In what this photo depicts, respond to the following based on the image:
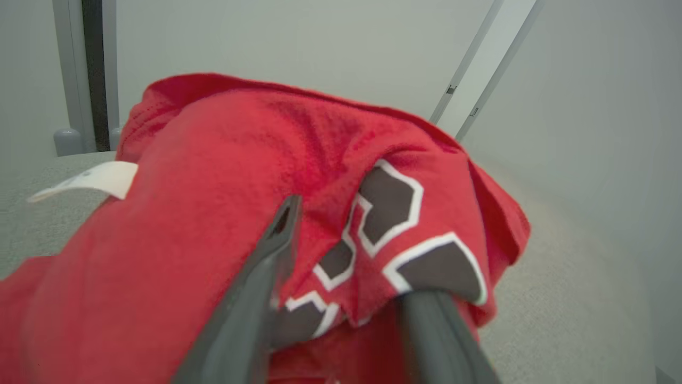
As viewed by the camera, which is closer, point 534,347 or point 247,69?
point 534,347

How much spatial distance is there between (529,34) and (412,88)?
0.421 m

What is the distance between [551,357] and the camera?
0.217m

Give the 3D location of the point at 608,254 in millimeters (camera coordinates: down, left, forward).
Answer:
(120, -509, 470)

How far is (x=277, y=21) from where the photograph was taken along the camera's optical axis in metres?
0.532

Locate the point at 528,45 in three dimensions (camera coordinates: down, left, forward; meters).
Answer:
(-0.493, -0.639, 0.855)

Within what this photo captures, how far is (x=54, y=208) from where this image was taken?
0.645 feet

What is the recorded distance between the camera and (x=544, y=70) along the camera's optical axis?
818 millimetres

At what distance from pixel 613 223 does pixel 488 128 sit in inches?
19.32

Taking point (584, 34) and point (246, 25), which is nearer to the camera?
point (246, 25)

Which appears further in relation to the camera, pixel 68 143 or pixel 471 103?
pixel 471 103

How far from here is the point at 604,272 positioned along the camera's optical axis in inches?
15.78

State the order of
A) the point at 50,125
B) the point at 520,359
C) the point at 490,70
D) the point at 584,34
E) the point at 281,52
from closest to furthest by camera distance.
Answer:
the point at 520,359
the point at 50,125
the point at 281,52
the point at 584,34
the point at 490,70

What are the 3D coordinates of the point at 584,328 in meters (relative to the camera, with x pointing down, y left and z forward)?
(0.148, -0.261, 0.264)

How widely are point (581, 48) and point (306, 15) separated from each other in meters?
0.801

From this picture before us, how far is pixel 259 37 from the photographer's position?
0.531 m

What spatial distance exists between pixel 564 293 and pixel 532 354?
0.468 feet

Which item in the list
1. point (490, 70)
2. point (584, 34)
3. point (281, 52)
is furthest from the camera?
point (490, 70)

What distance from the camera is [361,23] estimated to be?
2.128ft

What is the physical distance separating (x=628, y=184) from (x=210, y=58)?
108.2cm

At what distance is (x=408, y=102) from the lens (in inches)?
37.81

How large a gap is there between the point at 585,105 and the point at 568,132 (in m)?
0.085

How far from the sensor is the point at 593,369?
0.221m
